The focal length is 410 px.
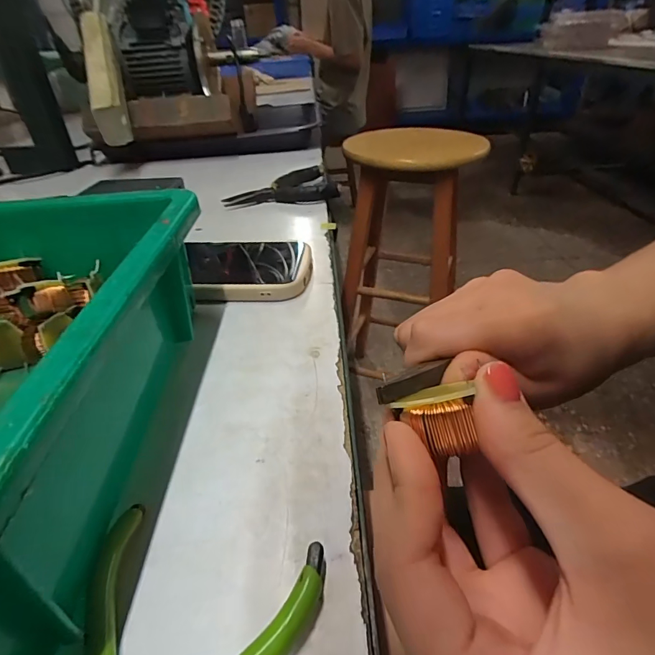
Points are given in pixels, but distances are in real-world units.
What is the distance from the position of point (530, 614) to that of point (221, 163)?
26.07 inches

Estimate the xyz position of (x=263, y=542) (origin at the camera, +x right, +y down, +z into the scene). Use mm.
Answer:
(-24, 80, 150)

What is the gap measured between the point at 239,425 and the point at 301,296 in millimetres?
121

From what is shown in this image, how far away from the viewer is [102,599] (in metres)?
0.131

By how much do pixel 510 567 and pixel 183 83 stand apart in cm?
78.2

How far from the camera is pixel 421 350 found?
0.566 feet

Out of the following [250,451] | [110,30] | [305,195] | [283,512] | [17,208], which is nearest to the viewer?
[283,512]

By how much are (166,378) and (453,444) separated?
6.14 inches

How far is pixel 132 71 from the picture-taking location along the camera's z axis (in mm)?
642

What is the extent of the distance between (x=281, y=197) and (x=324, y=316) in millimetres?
236

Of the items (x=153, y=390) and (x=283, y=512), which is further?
(x=153, y=390)

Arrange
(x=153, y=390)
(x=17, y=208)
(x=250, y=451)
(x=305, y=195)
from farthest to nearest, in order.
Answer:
(x=305, y=195) → (x=17, y=208) → (x=153, y=390) → (x=250, y=451)

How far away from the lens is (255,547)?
149mm

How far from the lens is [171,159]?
2.146ft

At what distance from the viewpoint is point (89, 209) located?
0.247 meters

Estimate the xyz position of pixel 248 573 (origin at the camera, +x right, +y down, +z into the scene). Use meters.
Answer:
(-0.028, 0.087, 0.141)

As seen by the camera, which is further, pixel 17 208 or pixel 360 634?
pixel 17 208

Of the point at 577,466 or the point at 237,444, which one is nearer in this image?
the point at 577,466

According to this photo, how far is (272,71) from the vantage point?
1.612 metres

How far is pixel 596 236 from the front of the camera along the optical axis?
2181 mm

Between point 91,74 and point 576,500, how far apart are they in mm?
683

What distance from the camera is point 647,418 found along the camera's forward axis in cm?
25.4

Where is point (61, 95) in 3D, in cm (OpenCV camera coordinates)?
(-75.6, -65.7, 116.8)
